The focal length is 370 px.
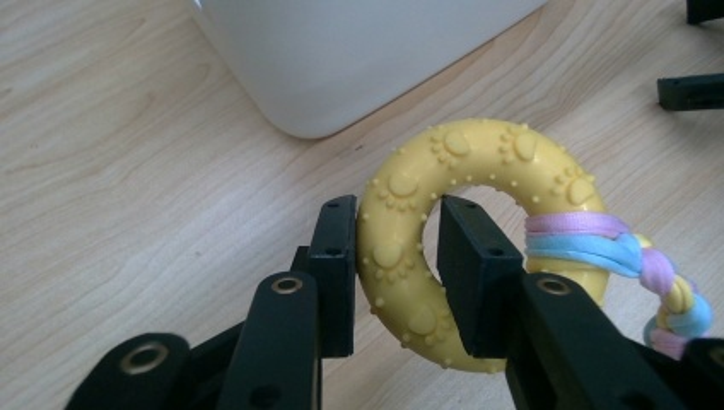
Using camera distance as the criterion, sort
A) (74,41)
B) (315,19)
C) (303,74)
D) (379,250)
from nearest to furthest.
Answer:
(379,250)
(315,19)
(303,74)
(74,41)

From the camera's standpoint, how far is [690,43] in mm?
270

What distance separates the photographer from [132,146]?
236mm

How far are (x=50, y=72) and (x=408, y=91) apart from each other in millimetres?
246

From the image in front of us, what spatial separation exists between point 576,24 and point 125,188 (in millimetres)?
334

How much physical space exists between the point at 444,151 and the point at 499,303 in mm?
34

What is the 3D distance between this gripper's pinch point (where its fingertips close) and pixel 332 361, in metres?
0.118

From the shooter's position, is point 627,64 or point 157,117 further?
point 627,64

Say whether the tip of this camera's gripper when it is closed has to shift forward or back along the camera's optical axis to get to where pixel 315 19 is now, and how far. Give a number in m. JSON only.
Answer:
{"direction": "forward", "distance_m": 0.026}

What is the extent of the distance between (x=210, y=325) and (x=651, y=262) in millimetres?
199

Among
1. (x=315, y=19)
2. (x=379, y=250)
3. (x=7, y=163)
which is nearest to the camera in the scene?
(x=379, y=250)

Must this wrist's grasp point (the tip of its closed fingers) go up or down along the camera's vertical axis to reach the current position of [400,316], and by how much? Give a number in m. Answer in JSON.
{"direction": "down", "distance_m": 0.017}

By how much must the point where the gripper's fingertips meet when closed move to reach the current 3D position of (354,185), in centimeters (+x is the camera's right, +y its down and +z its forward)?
(-1.5, -2.0, 11.8)

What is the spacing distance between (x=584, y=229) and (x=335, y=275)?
0.053 meters

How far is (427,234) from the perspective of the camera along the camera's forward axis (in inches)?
8.76

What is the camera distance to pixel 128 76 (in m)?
0.252

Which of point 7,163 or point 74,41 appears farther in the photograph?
point 74,41

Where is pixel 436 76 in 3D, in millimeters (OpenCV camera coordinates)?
(52, -90, 258)

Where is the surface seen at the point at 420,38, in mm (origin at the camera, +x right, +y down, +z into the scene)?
(31, -89, 196)

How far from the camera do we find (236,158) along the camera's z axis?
23.5 cm

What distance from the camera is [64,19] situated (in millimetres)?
266

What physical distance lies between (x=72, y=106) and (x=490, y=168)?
0.279m

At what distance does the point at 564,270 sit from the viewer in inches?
3.22

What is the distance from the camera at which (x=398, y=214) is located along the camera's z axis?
0.083 meters

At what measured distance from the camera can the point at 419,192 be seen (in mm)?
83

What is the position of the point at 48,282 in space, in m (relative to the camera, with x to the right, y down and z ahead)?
(-0.178, 0.044, 0.208)
